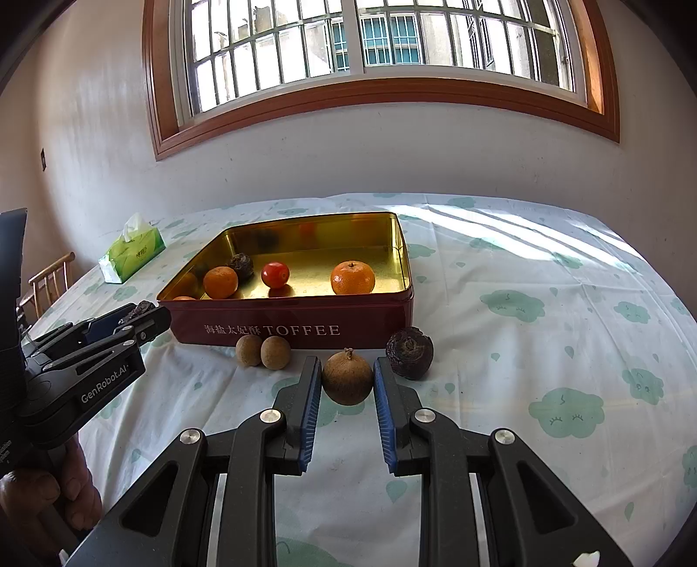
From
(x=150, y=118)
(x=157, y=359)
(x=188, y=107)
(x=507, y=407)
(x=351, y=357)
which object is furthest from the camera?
(x=188, y=107)

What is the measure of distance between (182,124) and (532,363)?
121.9 centimetres

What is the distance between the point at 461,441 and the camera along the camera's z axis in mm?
64

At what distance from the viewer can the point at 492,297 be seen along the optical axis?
239mm

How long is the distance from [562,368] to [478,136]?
0.592m

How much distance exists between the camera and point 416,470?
0.213 feet

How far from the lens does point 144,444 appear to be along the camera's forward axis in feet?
0.450

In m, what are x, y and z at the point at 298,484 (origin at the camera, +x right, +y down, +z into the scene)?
(-0.028, 0.107, 0.124)

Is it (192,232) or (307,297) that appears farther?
(192,232)

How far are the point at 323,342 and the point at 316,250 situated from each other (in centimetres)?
18.0

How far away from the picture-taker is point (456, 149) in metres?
0.550

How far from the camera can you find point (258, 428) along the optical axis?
7.1 cm

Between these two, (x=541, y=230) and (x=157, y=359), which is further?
(x=541, y=230)

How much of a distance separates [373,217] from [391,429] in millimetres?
286

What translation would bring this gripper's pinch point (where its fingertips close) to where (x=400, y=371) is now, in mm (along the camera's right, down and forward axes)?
(35, 14, 46)

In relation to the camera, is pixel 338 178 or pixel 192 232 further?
pixel 338 178

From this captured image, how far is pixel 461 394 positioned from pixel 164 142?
1099mm

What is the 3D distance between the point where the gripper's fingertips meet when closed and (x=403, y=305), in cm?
7.3

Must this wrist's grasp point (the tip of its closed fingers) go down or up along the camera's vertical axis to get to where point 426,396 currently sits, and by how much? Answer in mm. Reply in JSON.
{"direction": "down", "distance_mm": 29}

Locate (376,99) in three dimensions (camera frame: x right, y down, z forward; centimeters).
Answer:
(7.0, -47.6, 51.9)

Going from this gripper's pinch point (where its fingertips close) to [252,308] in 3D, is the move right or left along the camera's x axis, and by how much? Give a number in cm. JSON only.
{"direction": "left", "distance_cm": 7.2}

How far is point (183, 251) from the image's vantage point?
0.436m

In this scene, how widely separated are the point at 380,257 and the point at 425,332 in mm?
136

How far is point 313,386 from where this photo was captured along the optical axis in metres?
0.098

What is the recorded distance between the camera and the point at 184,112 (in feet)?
2.384

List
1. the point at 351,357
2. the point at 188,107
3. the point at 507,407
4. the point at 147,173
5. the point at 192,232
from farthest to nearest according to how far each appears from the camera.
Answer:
the point at 147,173, the point at 188,107, the point at 192,232, the point at 507,407, the point at 351,357

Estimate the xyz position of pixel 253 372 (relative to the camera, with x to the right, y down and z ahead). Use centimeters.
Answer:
(-7.3, 5.9, 19.6)
